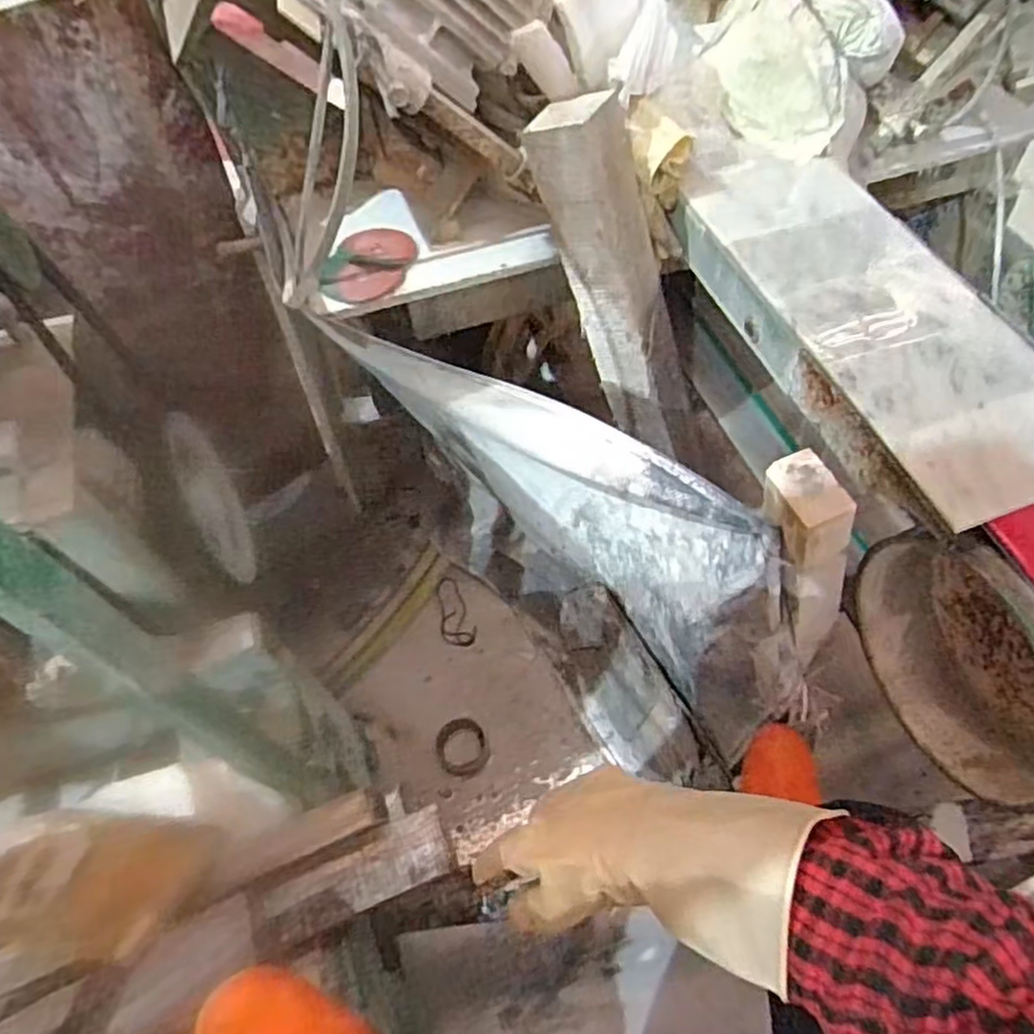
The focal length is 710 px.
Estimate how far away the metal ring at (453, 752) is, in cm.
121.8
